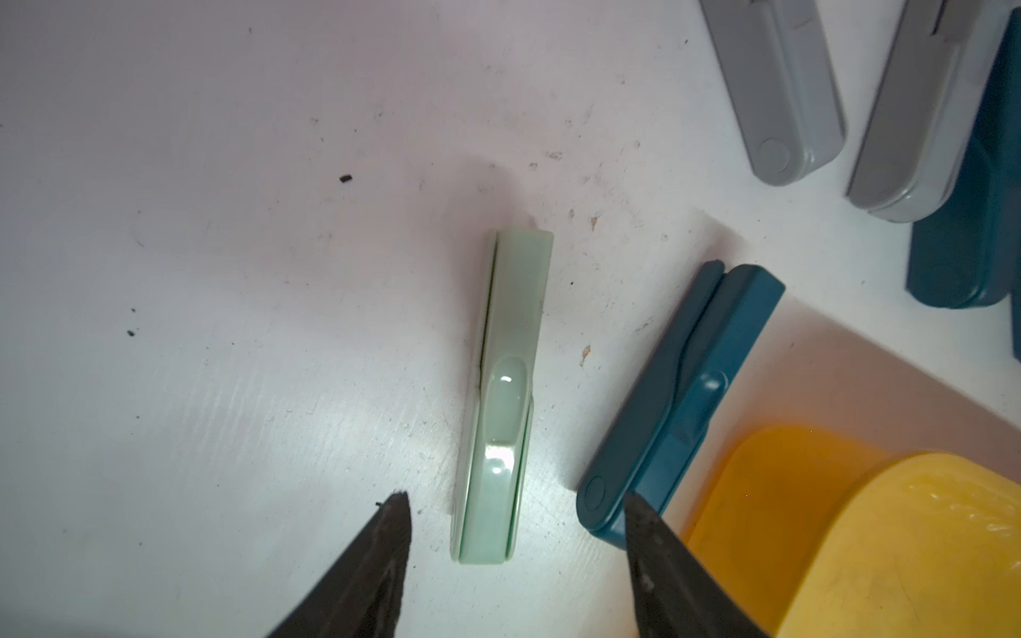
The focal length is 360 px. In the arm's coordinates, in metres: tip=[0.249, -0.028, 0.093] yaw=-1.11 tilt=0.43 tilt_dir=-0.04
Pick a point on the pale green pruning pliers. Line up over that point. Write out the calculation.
Pale green pruning pliers: at (505, 397)
Spot straight below the gripper: (482, 427)
Error right in the picture ≈ 0.011 m
Error up in the picture ≈ 0.011 m
Picture right, in the arm's axes = (cos(yaw), sin(yaw)) = (cos(-1.11), sin(-1.11)) = (0.445, -0.896)
Picture up, in the arm's axes = (-sin(yaw), cos(yaw)) = (0.896, 0.445)
Move = error right × picture right + error up × picture up = 0.011 × (0.445, -0.896) + 0.011 × (0.896, 0.445) = (0.015, -0.005) m
Goal = tip + move = (0.249, -0.028) + (0.015, -0.005) = (0.264, -0.033) m
Length of the move = √(0.015² + (-0.005)²) = 0.016 m
Lined up before the move (within 0.02 m)? 0.016 < 0.02, so yes
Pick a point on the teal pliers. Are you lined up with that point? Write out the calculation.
Teal pliers: at (679, 397)
Spot straight below the gripper: (482, 427)
Error right in the picture ≈ 0.091 m
Error up in the picture ≈ 0.007 m
Picture right, in the arm's axes = (cos(yaw), sin(yaw)) = (cos(-1.11), sin(-1.11)) = (0.445, -0.896)
Picture up, in the arm's axes = (-sin(yaw), cos(yaw)) = (0.896, 0.445)
Move = error right × picture right + error up × picture up = 0.091 × (0.445, -0.896) + 0.007 × (0.896, 0.445) = (0.047, -0.078) m
Goal = tip + move = (0.249, -0.028) + (0.047, -0.078) = (0.296, -0.106) m
Length of the move = √(0.047² + (-0.078)²) = 0.091 m
Lined up (within 0.02 m)? 0.091 ≥ 0.02, so no
